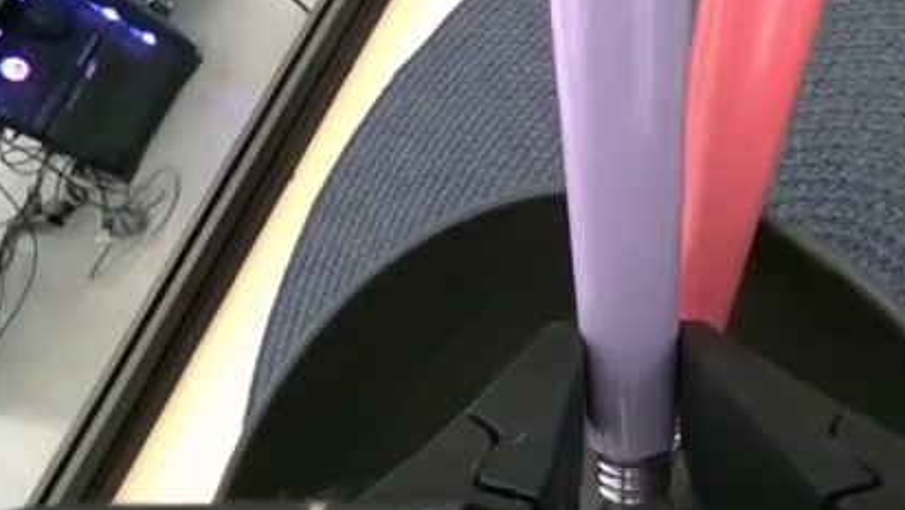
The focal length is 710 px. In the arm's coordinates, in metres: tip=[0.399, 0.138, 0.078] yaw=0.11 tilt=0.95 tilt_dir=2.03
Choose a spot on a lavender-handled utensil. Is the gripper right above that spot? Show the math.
Lavender-handled utensil: at (620, 104)
Going straight down, the gripper lands at: (623, 345)
Offset right in the image ≈ 0.015 m
Offset up in the image ≈ 0.015 m
Image right, in the arm's axes = (cos(yaw), sin(yaw)) = (cos(0.11), sin(0.11)) = (0.994, 0.110)
Image up, in the arm's axes = (-sin(yaw), cos(yaw)) = (-0.110, 0.994)
Move = offset right × image right + offset up × image up = 0.015 × (0.994, 0.110) + 0.015 × (-0.110, 0.994) = (0.013, 0.017) m
New position = tip + move = (0.399, 0.138) + (0.013, 0.017) = (0.412, 0.155) m
Length of the move = √(0.013² + 0.017²) = 0.021 m
Lined up (within 0.02 m)? 0.021 ≥ 0.02, so no
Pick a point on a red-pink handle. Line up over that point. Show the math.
Red-pink handle: at (783, 16)
Going straight down, the gripper lands at: (623, 345)
Offset right in the image ≈ 0.034 m
Offset up in the image ≈ 0.031 m
Image right, in the arm's axes = (cos(yaw), sin(yaw)) = (cos(0.11), sin(0.11)) = (0.994, 0.110)
Image up, in the arm's axes = (-sin(yaw), cos(yaw)) = (-0.110, 0.994)
Move = offset right × image right + offset up × image up = 0.034 × (0.994, 0.110) + 0.031 × (-0.110, 0.994) = (0.030, 0.035) m
New position = tip + move = (0.399, 0.138) + (0.030, 0.035) = (0.429, 0.173) m
Length of the move = √(0.030² + 0.035²) = 0.046 m
Already lined up (within 0.02 m)? 0.046 ≥ 0.02, so no
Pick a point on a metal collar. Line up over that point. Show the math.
Metal collar: at (620, 480)
Going straight down, the gripper lands at: (623, 345)
Offset right in the image ≈ -0.004 m
Offset up in the image ≈ -0.018 m
Image right, in the arm's axes = (cos(yaw), sin(yaw)) = (cos(0.11), sin(0.11)) = (0.994, 0.110)
Image up, in the arm's axes = (-sin(yaw), cos(yaw)) = (-0.110, 0.994)
Move = offset right × image right + offset up × image up = -0.004 × (0.994, 0.110) + (-0.018) × (-0.110, 0.994) = (-0.002, -0.018) m
New position = tip + move = (0.399, 0.138) + (-0.002, -0.018) = (0.397, 0.120) m
Length of the move = √((-0.002)² + (-0.018)²) = 0.018 m
Already lined up (within 0.02 m)? 0.018 < 0.02, so yes
